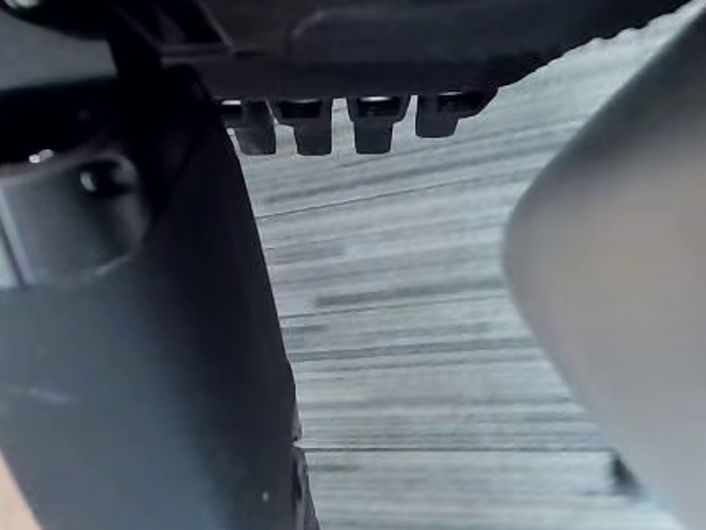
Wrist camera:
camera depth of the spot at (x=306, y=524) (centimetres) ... 7.5
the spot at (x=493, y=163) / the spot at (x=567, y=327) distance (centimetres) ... 54.4
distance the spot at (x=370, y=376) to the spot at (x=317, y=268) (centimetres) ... 15.7
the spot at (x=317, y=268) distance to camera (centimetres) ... 67.5
